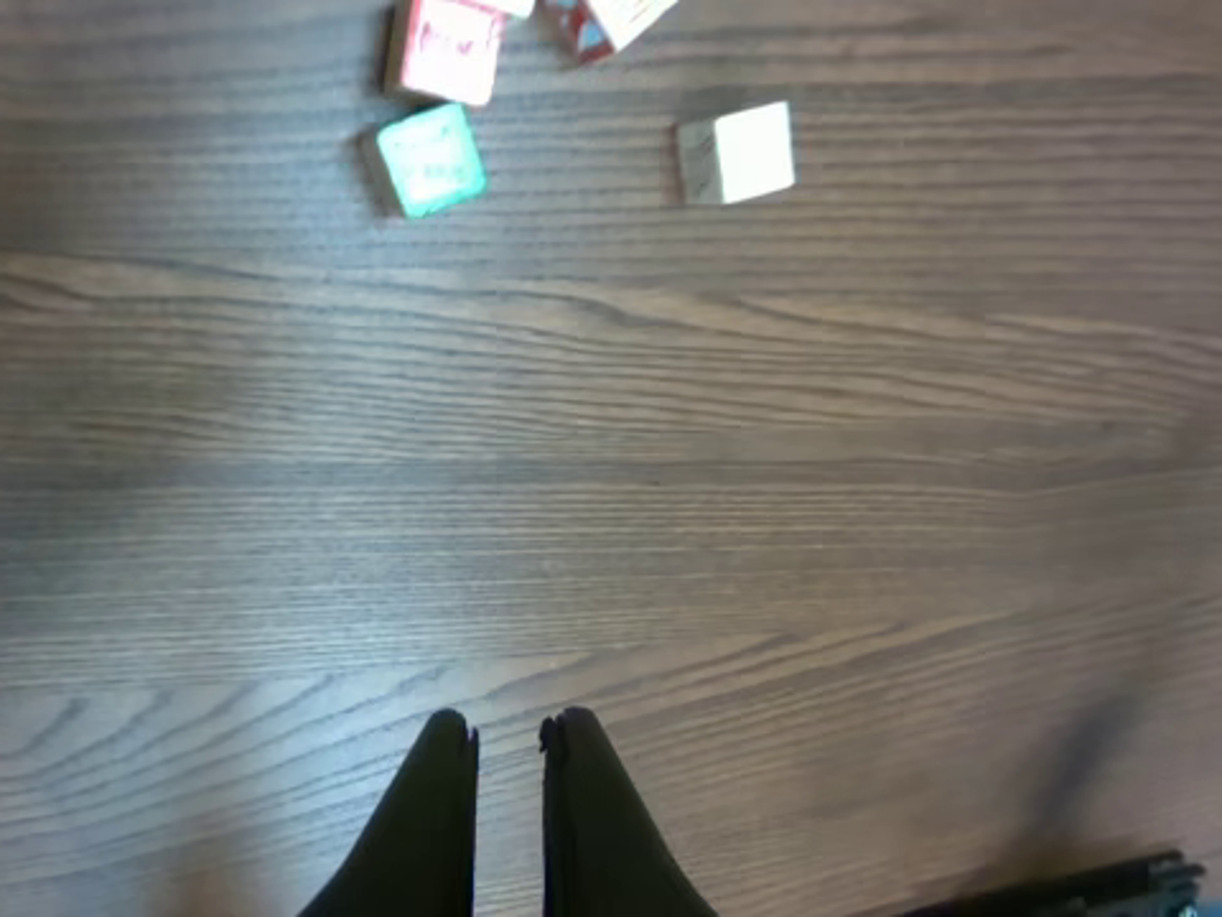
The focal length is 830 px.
Q: If I put my fingers on the left side of the whitish block at 737,154, from the camera's view, are they between the whitish block at 737,154 and the green-bordered block at 426,156? Format: JSON
A: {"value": "yes"}
Q: Imagine showing someone this image flipped left-to-right; which object would they see farther left, the whitish block at 737,154 or the green-bordered block at 426,156? Format: JSON
A: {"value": "the whitish block"}
